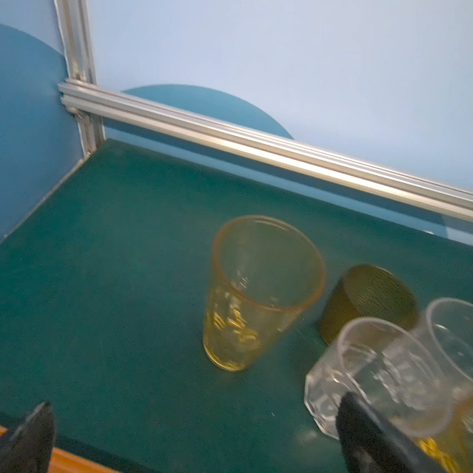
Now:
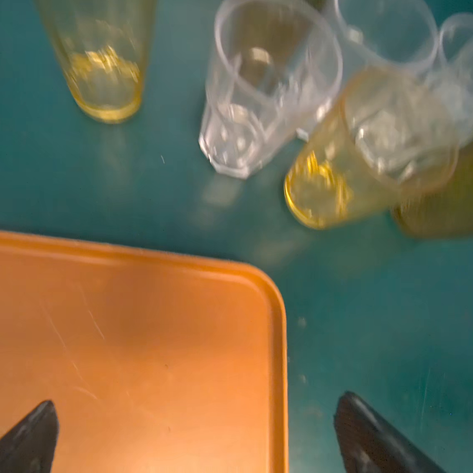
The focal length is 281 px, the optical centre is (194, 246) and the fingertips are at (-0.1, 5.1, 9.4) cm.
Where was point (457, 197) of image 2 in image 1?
out of view
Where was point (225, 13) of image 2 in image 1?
[349, 325]
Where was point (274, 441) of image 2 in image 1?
out of view
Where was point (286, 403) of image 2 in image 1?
out of view
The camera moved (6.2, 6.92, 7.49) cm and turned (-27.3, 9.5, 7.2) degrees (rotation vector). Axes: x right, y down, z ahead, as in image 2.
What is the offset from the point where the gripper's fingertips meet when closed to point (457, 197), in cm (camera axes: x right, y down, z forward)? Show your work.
Match in image 1: out of view, so can't triangulate
Estimated depth: about 20.7 cm
Right of the camera = (x - centre x) * depth / focal length = (457 - 194) * 20.7 / 281 = 19.4 cm
Down from the camera = (y - centre y) * depth / focal length = (197 - 246) * 20.7 / 281 = -3.6 cm
From the fingertips = (right, down, depth) - fingertips = (19.4, -3.6, 20.7) - (-0.1, 5.1, 9.4) = (19.5, -8.7, 11.3) cm
If I closed now, would that point be between the fingertips? no
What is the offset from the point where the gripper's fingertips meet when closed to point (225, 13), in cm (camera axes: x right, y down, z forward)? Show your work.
Match in image 1: (349, 325)
Lens distortion: small, but non-square pixels can throw off triangulation
Estimated depth: about 16.9 cm
Right of the camera: about 1.9 cm
Down from the camera: about -13.2 cm
From the fingertips = (right, down, depth) - fingertips = (1.9, -13.2, 16.9) - (-0.1, 5.1, 9.4) = (2.0, -18.3, 7.5) cm
If I closed now, would that point be between the fingertips? no
